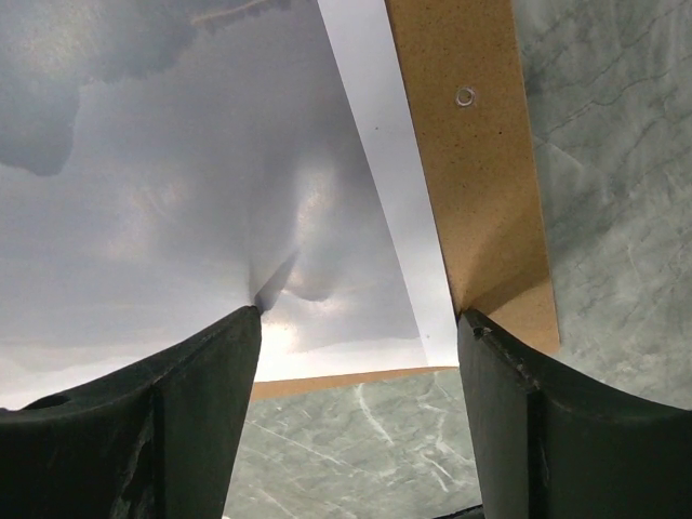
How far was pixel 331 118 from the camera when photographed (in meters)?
0.110

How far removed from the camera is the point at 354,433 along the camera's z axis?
0.209 m

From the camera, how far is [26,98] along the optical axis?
0.115 metres

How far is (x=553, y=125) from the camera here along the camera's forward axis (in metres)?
0.106

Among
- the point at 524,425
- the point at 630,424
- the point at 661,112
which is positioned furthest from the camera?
the point at 661,112

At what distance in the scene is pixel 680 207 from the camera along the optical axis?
11.6cm

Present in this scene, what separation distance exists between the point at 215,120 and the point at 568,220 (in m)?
0.094

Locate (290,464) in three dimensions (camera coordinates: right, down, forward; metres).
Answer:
(-0.027, 0.102, 0.236)

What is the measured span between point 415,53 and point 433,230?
48mm

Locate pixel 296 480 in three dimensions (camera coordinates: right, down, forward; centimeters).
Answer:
(-2.6, 11.6, 24.8)

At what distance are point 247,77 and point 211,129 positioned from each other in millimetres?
17

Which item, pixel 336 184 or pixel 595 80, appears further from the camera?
pixel 336 184

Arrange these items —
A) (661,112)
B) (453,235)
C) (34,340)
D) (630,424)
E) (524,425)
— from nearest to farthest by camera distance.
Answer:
1. (630,424)
2. (524,425)
3. (661,112)
4. (453,235)
5. (34,340)

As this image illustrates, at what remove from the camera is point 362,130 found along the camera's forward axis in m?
0.111

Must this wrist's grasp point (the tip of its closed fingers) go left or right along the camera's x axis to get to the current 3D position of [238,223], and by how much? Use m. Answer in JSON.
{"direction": "left", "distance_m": 0.034}

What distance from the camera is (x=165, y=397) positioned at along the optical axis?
85 millimetres

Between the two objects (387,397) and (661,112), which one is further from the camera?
(387,397)

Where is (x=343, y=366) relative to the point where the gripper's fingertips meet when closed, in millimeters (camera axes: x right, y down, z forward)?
(-5, 21, 23)

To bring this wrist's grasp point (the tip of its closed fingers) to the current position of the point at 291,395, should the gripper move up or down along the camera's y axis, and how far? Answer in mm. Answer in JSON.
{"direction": "down", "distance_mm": 36}

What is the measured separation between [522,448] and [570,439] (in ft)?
0.072

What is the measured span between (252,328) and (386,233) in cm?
5.0

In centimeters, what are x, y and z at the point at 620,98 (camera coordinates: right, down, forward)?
(6.1, -3.6, 10.0)

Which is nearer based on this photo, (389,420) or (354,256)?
(354,256)

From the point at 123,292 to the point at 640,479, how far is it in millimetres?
150

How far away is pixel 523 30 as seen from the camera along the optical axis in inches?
3.68

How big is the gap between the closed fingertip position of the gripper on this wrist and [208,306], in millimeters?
50

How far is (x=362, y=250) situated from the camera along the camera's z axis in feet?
0.442
